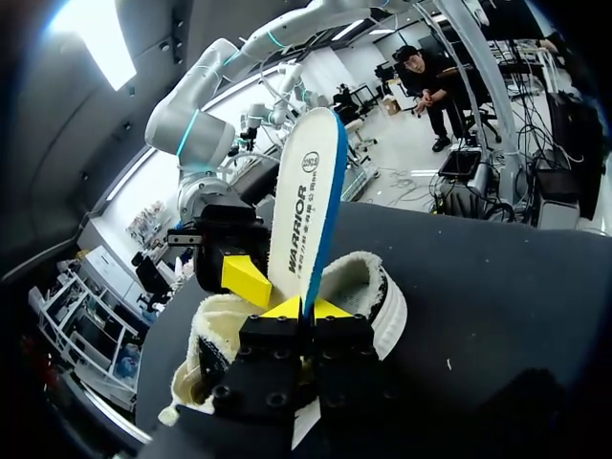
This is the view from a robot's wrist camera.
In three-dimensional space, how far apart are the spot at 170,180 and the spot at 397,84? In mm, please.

5137 mm

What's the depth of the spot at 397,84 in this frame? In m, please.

2.719 m

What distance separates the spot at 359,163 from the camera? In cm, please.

179.9 cm

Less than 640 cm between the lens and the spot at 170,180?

yes

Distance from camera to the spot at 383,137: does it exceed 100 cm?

yes

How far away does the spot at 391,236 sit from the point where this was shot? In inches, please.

8.2 in

